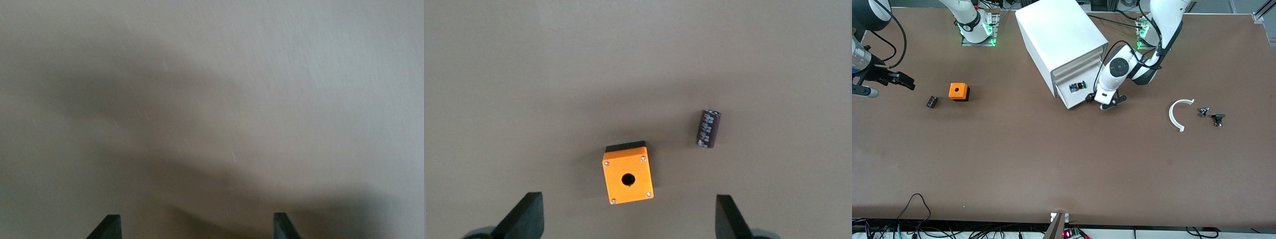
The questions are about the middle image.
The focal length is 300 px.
Along the approach axis, how far is the cylinder located at (x=708, y=128) ahead of the jaws?
Options: 336 millimetres | 665 millimetres
Answer: 336 millimetres
Hey, is the box located at (x=627, y=173) within 200 millimetres of your fingertips right now?
Options: Yes | No
Answer: No
How big is the sideways gap from the hand to the cylinder located at (x=708, y=128), and which way?
Options: left 111 millimetres | right 111 millimetres
Answer: right 111 millimetres
